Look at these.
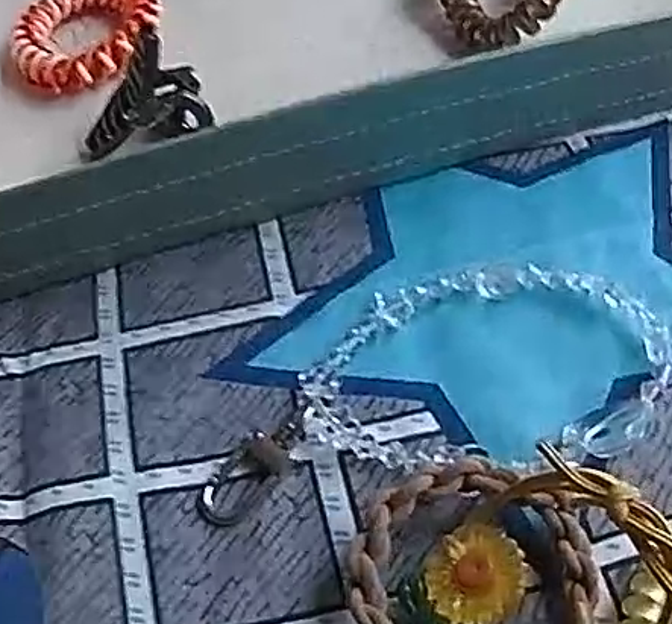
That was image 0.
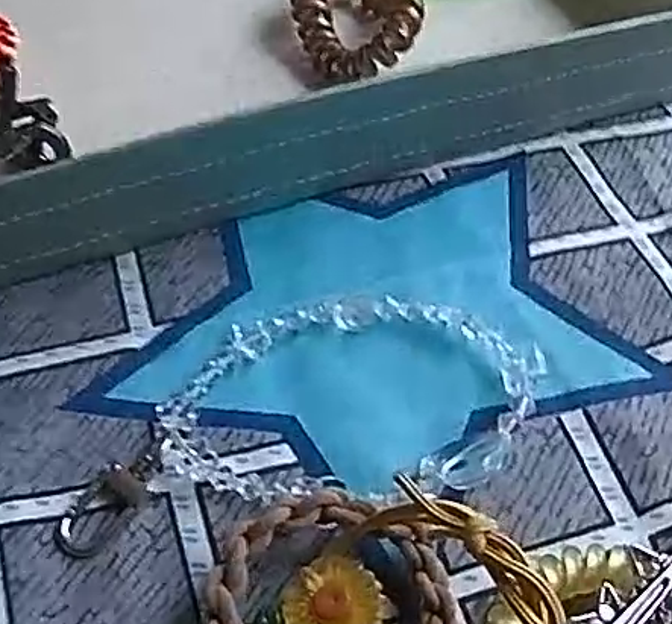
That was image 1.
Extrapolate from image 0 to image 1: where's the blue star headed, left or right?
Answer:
Left.
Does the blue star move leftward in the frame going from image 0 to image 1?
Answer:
Yes.
